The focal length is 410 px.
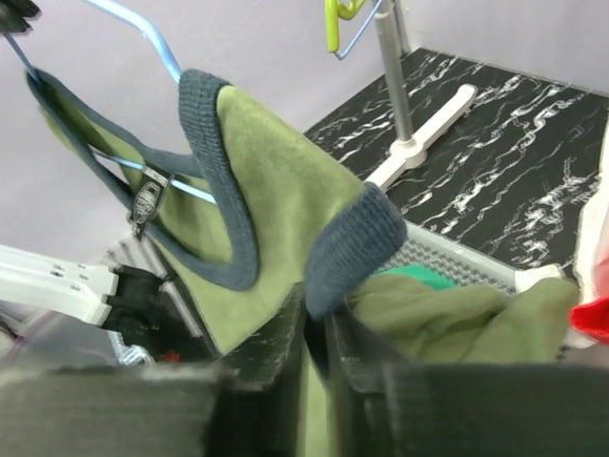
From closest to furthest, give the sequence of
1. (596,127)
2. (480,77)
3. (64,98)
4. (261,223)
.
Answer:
(261,223) → (64,98) → (596,127) → (480,77)

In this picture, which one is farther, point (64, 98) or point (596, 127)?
point (596, 127)

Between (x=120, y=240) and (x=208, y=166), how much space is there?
31.90 inches

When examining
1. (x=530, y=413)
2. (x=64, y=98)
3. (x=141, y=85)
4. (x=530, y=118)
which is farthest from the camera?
(x=141, y=85)

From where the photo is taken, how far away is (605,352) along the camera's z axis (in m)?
0.338

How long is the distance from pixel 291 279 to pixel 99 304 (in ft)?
1.457

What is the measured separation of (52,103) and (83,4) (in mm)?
468

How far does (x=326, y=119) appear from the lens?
0.898 metres

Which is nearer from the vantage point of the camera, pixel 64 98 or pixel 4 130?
pixel 64 98

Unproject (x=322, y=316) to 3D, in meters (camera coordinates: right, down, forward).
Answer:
(0.005, 0.024, 0.113)

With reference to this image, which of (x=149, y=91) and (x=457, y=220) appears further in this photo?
(x=149, y=91)

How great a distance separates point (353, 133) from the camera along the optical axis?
2.722 ft

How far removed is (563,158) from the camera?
608mm

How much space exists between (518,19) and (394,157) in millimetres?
325

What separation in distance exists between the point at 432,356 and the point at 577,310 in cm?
11.6

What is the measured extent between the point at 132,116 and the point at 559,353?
74.6 centimetres

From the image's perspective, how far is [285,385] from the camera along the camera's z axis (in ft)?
0.218

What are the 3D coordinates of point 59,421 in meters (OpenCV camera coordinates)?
(-0.019, 0.015, 0.031)

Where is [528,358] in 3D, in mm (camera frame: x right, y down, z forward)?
(186, 108, 330)

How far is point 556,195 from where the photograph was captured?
0.570m

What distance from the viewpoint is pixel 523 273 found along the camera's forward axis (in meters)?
0.404

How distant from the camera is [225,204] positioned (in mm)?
149

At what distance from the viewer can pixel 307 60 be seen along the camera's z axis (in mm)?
889
